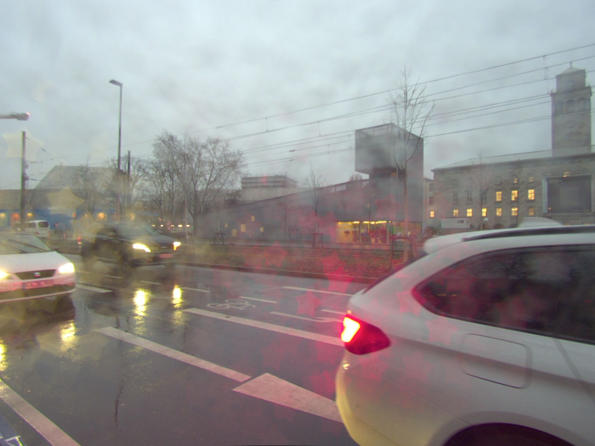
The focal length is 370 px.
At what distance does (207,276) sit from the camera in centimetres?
1097

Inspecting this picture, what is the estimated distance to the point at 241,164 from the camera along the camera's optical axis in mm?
75544

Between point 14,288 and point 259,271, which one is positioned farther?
point 259,271

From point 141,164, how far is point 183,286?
203 feet

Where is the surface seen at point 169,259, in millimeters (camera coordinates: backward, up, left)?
(-12506, -1229, 4421)

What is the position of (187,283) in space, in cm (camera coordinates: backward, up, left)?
(-1677, -272, 507)

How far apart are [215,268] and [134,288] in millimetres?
2688

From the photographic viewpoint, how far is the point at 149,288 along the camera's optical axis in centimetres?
1218

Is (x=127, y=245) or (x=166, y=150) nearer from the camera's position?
(x=127, y=245)

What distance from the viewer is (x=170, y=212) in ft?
210

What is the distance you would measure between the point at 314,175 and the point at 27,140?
1052 inches

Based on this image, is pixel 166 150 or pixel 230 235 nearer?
pixel 230 235

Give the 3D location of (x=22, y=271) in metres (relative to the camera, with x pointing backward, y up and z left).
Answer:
(-6.69, -0.88, 5.16)

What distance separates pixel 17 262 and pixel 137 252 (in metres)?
5.25

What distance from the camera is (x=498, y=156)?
81.1 inches

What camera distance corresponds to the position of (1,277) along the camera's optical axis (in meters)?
6.55

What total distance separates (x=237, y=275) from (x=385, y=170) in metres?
37.1

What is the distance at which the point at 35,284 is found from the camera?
6829 millimetres

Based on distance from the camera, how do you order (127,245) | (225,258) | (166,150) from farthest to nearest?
1. (166,150)
2. (225,258)
3. (127,245)

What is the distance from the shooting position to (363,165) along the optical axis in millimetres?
44639

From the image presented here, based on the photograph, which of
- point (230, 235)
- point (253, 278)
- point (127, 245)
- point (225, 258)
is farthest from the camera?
point (230, 235)

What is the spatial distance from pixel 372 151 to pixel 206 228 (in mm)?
33032

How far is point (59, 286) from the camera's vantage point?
282 inches
